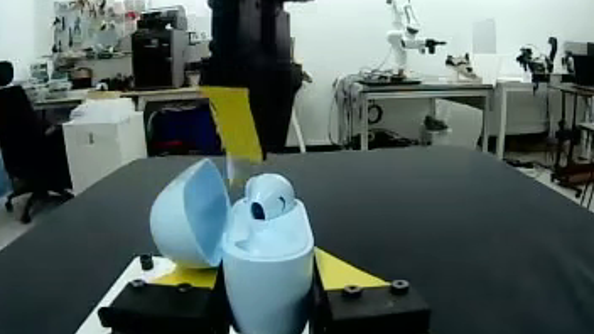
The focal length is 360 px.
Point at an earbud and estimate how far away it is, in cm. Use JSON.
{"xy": [270, 194], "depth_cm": 10.5}
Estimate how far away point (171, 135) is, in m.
2.76
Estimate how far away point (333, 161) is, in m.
0.61
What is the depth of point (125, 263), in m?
0.30
